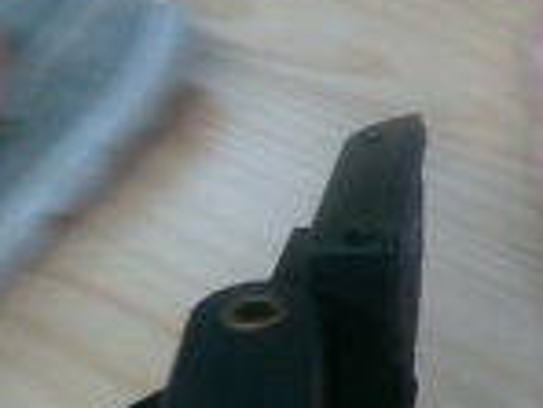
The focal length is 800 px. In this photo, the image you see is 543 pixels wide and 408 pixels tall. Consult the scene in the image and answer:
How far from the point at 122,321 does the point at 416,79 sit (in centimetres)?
10.4

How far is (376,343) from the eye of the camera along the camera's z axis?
0.253ft

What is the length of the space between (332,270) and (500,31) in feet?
0.608

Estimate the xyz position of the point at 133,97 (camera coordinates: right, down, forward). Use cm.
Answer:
(-3.3, -2.7, 21.2)

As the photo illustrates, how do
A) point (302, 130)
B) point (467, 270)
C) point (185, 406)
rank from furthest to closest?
point (302, 130), point (467, 270), point (185, 406)

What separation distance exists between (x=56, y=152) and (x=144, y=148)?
3.2 centimetres

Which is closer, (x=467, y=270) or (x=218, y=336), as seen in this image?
(x=218, y=336)

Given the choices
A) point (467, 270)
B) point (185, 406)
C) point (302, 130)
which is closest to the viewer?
point (185, 406)

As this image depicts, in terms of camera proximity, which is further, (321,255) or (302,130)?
(302,130)

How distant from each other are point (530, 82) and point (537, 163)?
2.8cm

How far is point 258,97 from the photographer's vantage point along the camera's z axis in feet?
0.781

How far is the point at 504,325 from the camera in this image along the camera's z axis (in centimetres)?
19.7

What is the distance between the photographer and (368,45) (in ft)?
0.794

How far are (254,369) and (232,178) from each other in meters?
0.162

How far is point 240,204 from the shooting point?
8.78 inches

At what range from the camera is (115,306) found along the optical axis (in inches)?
8.47

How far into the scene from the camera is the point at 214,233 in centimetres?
22.0

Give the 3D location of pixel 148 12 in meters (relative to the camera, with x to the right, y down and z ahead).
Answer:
(-0.031, -0.050, 0.218)

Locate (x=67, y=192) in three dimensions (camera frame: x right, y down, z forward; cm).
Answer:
(-4.8, -0.3, 21.2)

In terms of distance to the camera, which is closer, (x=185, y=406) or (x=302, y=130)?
(x=185, y=406)

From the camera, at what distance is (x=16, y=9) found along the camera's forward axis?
22.5cm

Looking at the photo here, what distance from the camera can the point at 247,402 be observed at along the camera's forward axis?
6.2cm

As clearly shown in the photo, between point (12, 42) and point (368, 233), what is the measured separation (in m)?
0.165
